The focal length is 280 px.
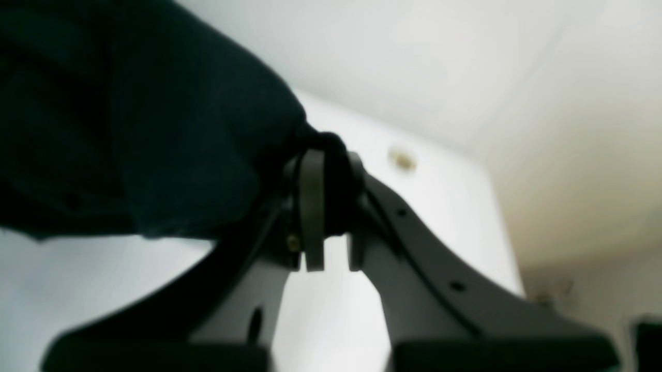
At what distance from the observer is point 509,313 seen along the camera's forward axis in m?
0.051

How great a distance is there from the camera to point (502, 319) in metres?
0.049

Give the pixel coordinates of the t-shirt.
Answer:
(155,129)

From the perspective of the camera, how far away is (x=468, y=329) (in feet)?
0.157

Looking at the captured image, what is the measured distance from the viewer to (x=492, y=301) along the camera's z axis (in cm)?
5.4

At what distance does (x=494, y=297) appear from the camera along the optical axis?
0.055 meters

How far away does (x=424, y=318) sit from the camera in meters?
0.061
